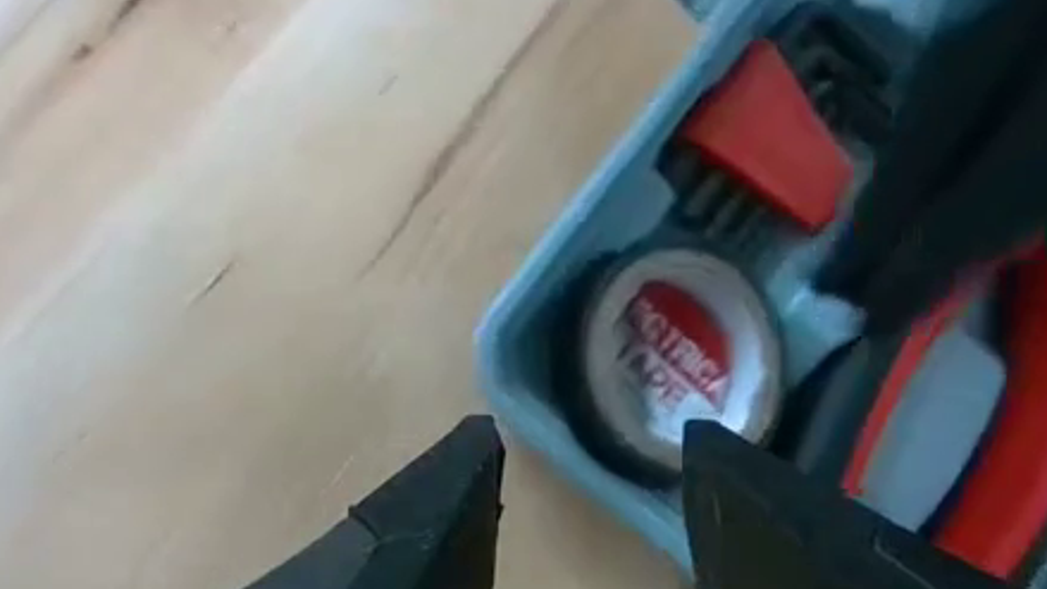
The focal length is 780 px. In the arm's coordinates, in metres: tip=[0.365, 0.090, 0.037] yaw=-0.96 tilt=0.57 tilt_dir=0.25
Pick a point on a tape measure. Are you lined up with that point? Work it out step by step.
Tape measure: at (676, 356)
Spot straight below the gripper: (546, 450)
Offset right in the picture: about 0.024 m
Offset up in the picture: about 0.017 m
Picture right, in the arm's axes = (cos(yaw), sin(yaw)) = (cos(-0.96), sin(-0.96)) = (0.574, -0.819)
Picture up, in the arm's axes = (-sin(yaw), cos(yaw)) = (0.819, 0.574)
Move = offset right * picture right + offset up * picture up = 0.024 * (0.574, -0.819) + 0.017 * (0.819, 0.574) = (0.028, -0.010) m
Target = tip + move = (0.365, 0.090) + (0.028, -0.010) = (0.393, 0.080) m
Length of the move = sqrt(0.028^2 + (-0.010)^2) = 0.030 m
Lined up (within 0.02 m)? 0.030 >= 0.02, so no
